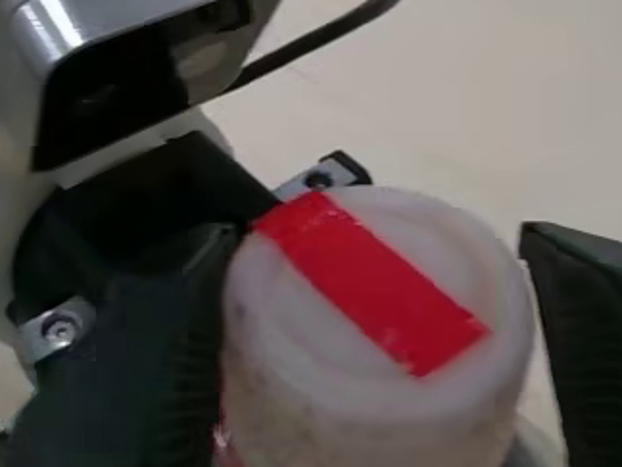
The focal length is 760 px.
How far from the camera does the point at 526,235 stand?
0.101 meters

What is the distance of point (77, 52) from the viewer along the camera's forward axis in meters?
0.100

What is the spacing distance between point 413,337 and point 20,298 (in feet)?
0.340

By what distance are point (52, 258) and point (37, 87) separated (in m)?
0.054

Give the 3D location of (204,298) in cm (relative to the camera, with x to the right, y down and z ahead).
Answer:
(-1.2, 0.7, 8.3)

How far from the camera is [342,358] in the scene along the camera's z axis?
3.50 inches

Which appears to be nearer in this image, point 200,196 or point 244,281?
point 244,281

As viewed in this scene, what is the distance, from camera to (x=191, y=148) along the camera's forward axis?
0.539 feet

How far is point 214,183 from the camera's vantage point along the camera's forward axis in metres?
0.159

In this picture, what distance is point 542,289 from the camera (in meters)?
0.098

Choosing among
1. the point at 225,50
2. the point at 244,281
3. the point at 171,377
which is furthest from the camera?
the point at 225,50

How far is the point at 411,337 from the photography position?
9.0 cm

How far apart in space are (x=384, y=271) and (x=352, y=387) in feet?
0.054

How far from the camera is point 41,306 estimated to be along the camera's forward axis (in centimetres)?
15.4

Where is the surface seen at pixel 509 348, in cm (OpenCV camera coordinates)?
(2.4, 1.4, 9.1)

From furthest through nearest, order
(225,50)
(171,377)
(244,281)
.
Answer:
(225,50) → (244,281) → (171,377)

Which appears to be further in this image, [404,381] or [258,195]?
[258,195]

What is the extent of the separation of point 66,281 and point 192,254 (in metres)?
0.069

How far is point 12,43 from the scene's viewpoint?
10.2 centimetres

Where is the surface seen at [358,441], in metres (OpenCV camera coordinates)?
(0.005, 0.023, 0.086)

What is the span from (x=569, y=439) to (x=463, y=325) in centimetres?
1.8

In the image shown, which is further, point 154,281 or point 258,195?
point 258,195
